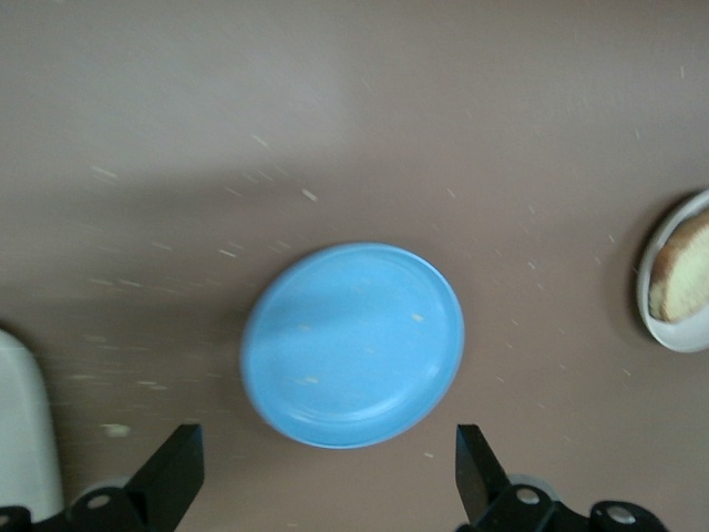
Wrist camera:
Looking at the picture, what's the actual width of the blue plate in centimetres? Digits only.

19.9

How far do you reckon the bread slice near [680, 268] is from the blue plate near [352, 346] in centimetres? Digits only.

35.6

